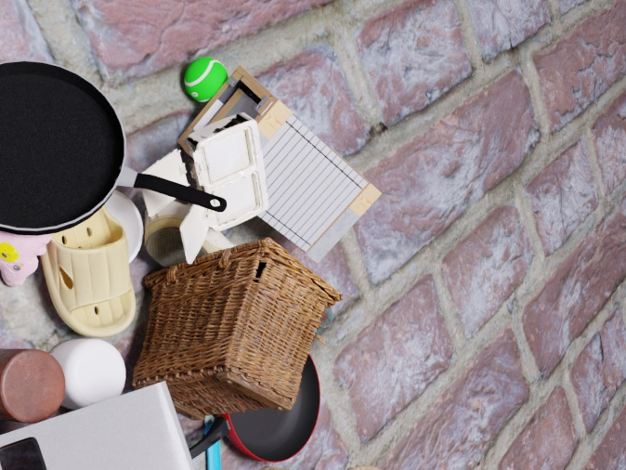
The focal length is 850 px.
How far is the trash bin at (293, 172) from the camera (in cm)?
127.3
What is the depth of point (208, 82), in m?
1.23
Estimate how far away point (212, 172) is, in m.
1.08
